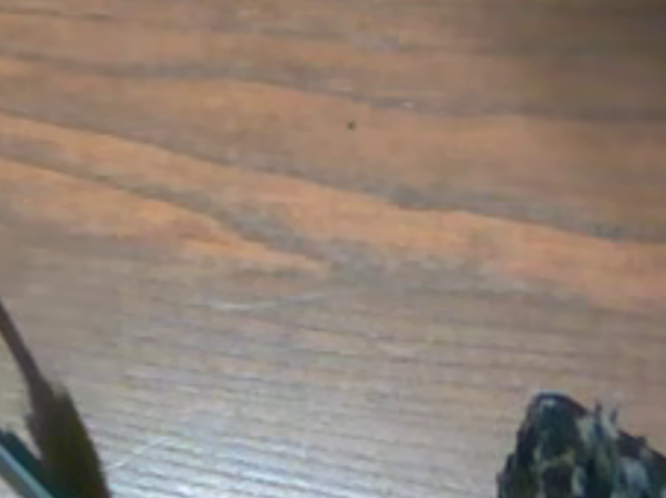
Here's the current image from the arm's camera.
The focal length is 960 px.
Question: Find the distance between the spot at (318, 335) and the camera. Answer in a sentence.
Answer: It's roughly 265 mm from the lens.

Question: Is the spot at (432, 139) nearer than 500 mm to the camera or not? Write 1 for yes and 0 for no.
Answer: 1

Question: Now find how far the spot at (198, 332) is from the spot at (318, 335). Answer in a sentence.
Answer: The distance is about 34 mm.

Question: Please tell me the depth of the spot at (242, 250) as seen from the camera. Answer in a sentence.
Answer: The camera is 270 mm from the spot at (242, 250).

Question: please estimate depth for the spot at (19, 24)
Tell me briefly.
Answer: Somewhere near 289 mm.

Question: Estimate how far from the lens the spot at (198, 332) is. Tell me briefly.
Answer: Roughly 271 mm.

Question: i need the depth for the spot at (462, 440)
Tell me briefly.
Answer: About 257 mm from the camera.

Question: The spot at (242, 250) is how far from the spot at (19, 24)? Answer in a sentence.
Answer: It's about 105 mm.

